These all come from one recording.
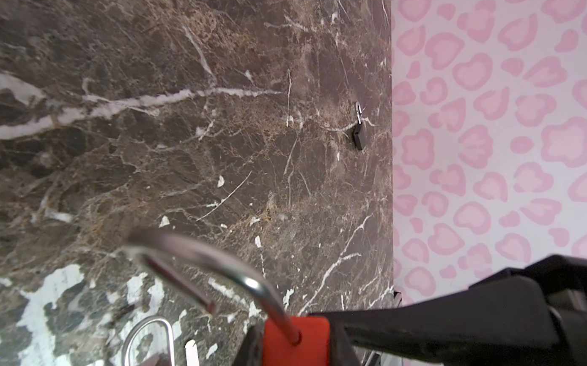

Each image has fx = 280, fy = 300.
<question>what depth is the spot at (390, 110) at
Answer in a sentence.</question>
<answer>Along the camera's viewing axis, the spot at (390, 110) is 24.7 inches out.</answer>
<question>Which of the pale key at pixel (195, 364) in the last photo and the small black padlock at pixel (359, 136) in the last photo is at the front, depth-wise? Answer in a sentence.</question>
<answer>Out of the pale key at pixel (195, 364) in the last photo and the small black padlock at pixel (359, 136) in the last photo, closest to the camera is the pale key.</answer>
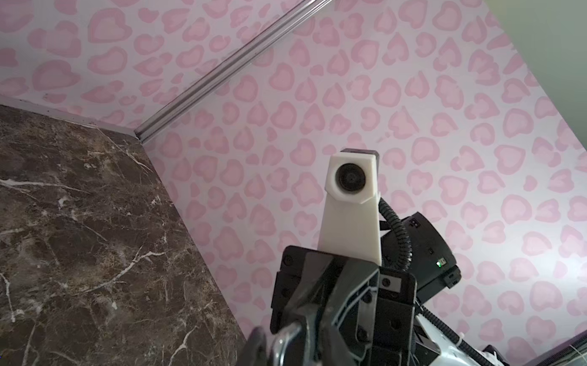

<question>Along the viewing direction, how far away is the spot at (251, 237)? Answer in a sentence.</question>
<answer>Relative to the camera, the spot at (251, 237) sits at a depth of 31.1 inches.</answer>
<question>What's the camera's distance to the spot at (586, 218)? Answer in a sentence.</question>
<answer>The depth at the spot at (586, 218) is 27.1 inches.</answer>
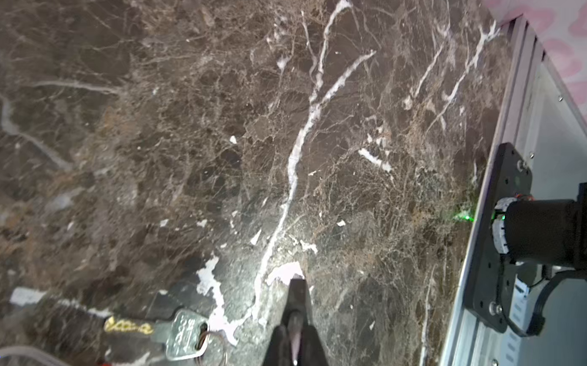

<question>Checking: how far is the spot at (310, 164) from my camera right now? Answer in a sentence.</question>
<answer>The camera's distance to the spot at (310, 164) comes out to 8.3 inches.</answer>
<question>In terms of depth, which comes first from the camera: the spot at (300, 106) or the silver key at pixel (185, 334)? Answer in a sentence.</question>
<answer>Of the spot at (300, 106) and the silver key at pixel (185, 334), the one in front from the camera's view is the silver key at pixel (185, 334).</answer>
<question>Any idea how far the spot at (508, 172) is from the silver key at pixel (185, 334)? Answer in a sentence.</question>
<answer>The spot at (508, 172) and the silver key at pixel (185, 334) are 14.9 inches apart.</answer>
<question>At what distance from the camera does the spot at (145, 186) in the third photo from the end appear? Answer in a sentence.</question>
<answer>In camera coordinates, the spot at (145, 186) in the third photo from the end has a depth of 6.7 inches.</answer>
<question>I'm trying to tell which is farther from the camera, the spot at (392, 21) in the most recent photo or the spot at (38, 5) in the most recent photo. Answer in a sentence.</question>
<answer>Checking the spot at (392, 21) in the most recent photo against the spot at (38, 5) in the most recent photo, the farther from the camera turns out to be the spot at (392, 21) in the most recent photo.</answer>
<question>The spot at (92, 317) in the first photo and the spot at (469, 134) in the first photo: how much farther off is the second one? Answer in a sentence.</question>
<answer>With the spot at (92, 317) in the first photo set to zero depth, the spot at (469, 134) in the first photo sits at 18.9 inches.</answer>
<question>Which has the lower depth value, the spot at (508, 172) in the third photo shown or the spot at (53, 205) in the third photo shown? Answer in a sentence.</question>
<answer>Between the spot at (508, 172) in the third photo shown and the spot at (53, 205) in the third photo shown, the lens is nearest to the spot at (53, 205) in the third photo shown.</answer>
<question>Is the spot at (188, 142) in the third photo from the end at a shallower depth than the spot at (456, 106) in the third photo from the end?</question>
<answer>yes</answer>
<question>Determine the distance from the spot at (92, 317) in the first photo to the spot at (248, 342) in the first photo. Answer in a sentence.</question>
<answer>The 3D distance between the spot at (92, 317) in the first photo and the spot at (248, 342) in the first photo comes to 4.5 inches.</answer>
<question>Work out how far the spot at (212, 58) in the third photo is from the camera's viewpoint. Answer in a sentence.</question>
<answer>The spot at (212, 58) in the third photo lies at roughly 7.0 inches from the camera.</answer>
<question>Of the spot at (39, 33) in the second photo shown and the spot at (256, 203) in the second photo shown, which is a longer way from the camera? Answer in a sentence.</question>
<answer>Seen from the camera, of the spot at (39, 33) in the second photo shown and the spot at (256, 203) in the second photo shown the further one is the spot at (256, 203) in the second photo shown.</answer>
